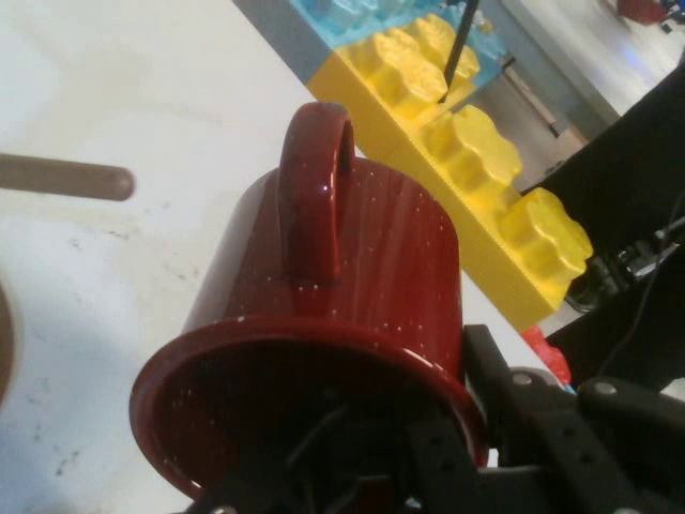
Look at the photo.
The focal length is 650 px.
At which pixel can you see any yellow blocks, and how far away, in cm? (482, 170), 112.3 centimeters
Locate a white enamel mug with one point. not in the image
